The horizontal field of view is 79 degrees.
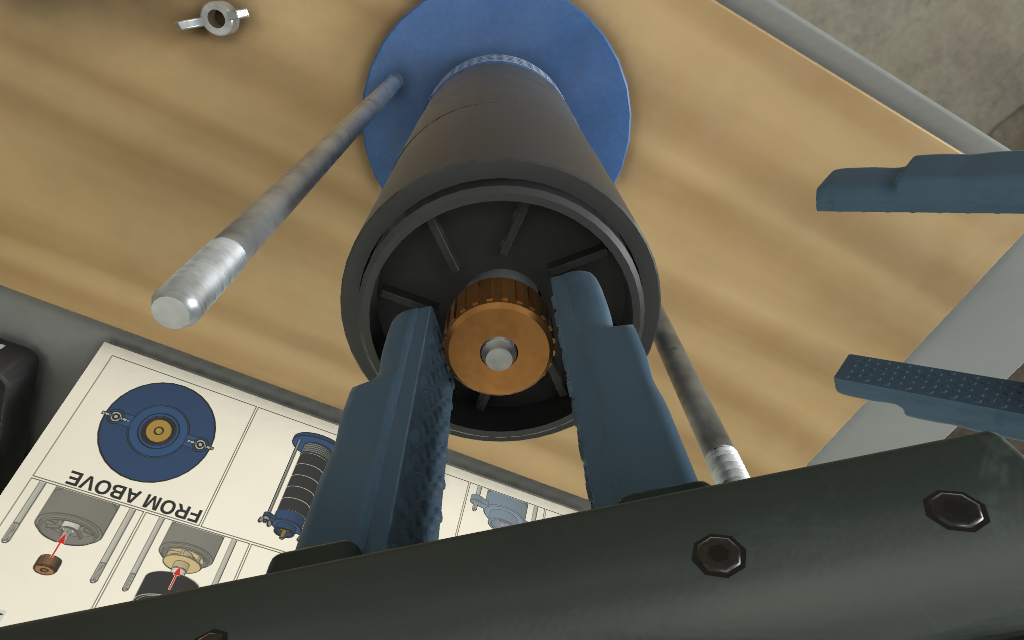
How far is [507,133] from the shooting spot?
15.9 cm

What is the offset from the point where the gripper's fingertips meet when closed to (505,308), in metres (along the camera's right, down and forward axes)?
(0.001, -0.004, -0.016)

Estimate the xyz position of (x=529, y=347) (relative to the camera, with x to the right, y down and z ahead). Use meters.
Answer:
(0.004, 0.006, 0.142)

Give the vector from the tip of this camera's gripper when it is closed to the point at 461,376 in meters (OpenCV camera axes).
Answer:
(-0.009, 0.012, -0.008)

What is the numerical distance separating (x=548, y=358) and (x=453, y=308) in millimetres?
25

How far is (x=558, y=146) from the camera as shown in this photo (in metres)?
0.159

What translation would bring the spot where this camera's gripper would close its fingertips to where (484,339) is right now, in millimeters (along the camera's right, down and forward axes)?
(-3, 3, -12)

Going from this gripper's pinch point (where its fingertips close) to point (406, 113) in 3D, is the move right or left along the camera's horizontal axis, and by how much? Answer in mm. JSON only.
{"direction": "left", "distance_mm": 55}

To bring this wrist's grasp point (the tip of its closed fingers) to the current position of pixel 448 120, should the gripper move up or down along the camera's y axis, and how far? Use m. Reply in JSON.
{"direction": "up", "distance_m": 0.062}

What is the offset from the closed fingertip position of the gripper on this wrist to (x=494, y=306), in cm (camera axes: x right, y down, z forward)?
(-0.1, -0.4, -1.6)

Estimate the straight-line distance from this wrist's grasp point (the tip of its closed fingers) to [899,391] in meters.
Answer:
0.214

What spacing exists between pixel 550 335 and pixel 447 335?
0.076ft

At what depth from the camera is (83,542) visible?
1.225ft

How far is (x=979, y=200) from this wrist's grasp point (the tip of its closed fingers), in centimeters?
17.7

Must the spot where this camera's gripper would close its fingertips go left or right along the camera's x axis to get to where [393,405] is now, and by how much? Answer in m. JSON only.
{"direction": "left", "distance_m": 0.019}

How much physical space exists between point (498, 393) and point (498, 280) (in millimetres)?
27

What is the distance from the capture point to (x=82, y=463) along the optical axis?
0.391 m

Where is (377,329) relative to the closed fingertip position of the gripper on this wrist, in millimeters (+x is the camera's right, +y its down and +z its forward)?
(-32, 1, 7)

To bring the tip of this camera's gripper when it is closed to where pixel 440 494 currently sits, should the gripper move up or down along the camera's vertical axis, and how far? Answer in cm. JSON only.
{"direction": "down", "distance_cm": 3.1}

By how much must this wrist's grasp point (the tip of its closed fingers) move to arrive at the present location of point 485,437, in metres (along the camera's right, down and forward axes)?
(-0.005, 0.031, 0.022)
